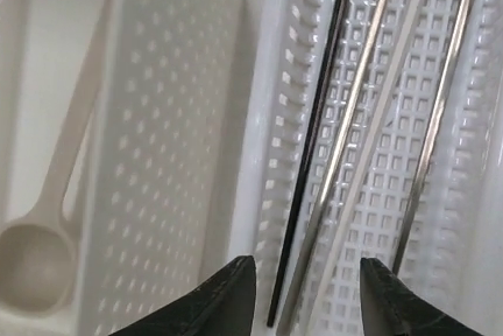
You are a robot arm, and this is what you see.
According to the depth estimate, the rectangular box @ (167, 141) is 17.1 cm from the camera.
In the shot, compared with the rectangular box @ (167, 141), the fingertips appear lower.
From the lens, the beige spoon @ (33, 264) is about 22.6 cm away.
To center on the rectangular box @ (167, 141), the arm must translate left.
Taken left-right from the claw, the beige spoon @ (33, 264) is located 13.8 cm left.
